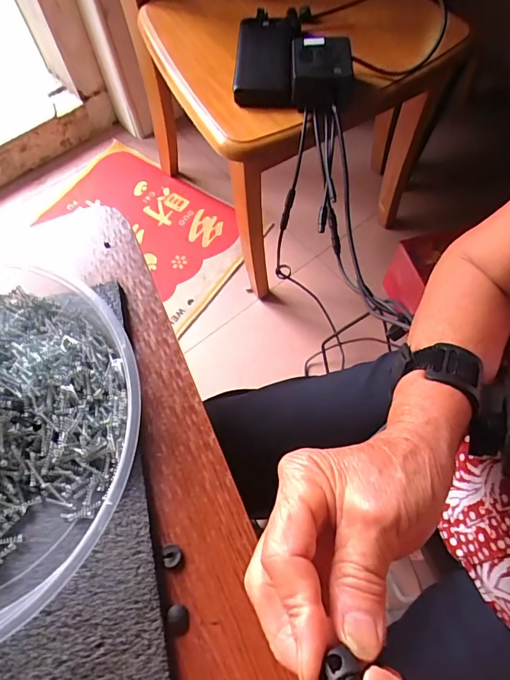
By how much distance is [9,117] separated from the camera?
1327 mm

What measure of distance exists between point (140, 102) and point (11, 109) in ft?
2.097

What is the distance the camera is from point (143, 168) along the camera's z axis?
102.5cm

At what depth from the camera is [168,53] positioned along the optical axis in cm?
61.2

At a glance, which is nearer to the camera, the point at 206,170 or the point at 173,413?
the point at 173,413

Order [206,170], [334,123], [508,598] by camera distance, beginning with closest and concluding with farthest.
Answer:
1. [508,598]
2. [334,123]
3. [206,170]

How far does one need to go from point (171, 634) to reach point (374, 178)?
3.542 ft

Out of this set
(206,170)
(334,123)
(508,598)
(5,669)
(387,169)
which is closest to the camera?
(5,669)

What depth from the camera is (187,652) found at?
233 millimetres

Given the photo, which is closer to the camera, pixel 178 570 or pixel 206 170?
pixel 178 570

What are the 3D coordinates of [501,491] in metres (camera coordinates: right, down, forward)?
(0.167, 0.103, 0.292)

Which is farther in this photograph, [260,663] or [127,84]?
[127,84]

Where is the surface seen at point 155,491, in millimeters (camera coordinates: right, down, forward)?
(-62, 94, 268)

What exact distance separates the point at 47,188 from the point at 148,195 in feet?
0.866

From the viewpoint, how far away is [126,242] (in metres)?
0.350

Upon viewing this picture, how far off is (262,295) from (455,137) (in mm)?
534

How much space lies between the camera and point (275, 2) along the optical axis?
60.9 cm

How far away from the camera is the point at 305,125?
0.549m

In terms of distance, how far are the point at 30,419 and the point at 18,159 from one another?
97.6 centimetres

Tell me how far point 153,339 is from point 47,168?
94.6cm

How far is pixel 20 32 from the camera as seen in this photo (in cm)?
101.5

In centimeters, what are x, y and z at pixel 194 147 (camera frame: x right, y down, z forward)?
(-14.6, -46.8, 104.6)

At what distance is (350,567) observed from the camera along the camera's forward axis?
7.44 inches
